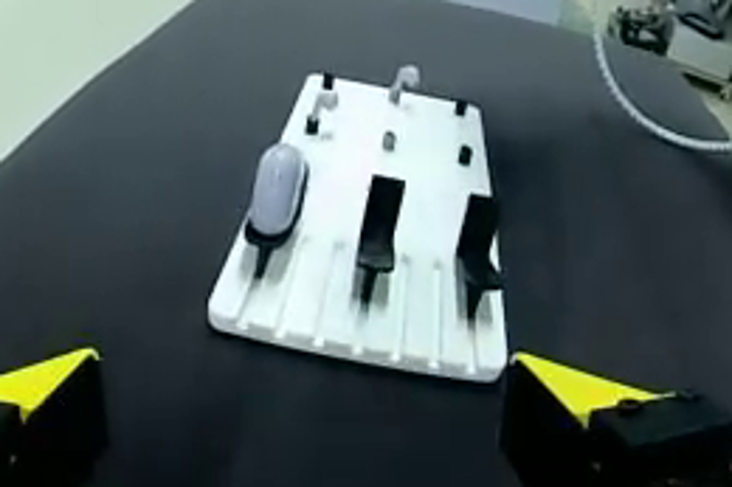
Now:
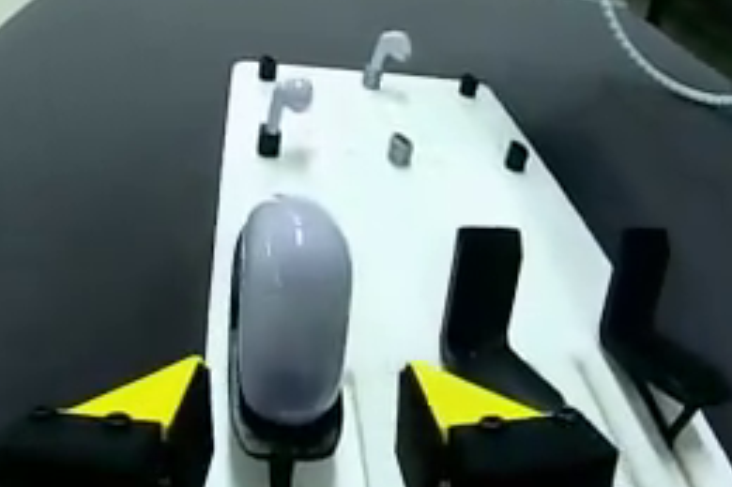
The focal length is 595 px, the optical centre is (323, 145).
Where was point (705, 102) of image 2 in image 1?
[674, 143]
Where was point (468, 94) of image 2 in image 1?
[460, 112]
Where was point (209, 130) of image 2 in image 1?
[278, 118]
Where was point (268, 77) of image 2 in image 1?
[328, 86]
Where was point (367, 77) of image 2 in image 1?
[391, 93]
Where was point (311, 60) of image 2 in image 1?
[359, 78]
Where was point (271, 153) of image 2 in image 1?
[312, 132]
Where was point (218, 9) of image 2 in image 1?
[313, 31]
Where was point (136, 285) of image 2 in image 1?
[220, 187]
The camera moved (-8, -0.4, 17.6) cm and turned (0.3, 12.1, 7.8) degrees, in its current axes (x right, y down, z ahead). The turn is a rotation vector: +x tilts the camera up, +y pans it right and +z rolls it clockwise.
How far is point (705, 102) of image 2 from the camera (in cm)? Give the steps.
Same point in image 1: (674, 143)
Lens distortion: too large to triangulate
Depth ≈ 43.4 cm
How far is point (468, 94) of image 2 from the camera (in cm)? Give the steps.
Same point in image 1: (460, 112)
Lens distortion: small
Without the rotation = (460, 112) rotated by (-0.3, -12.1, -7.8) degrees = (327, 106)
Disparity in x = 327 - 468 = -141 px
Pixels from centre = 327 - 323 = 4 px
Depth = (focal length * move right - pixels from centre * move ahead) / disparity = (595 * (-8) - 4 * 17.6) / (-141) = (-4760 - 70.4) / (-141) = -4830.4 / (-141) = 34.3 cm
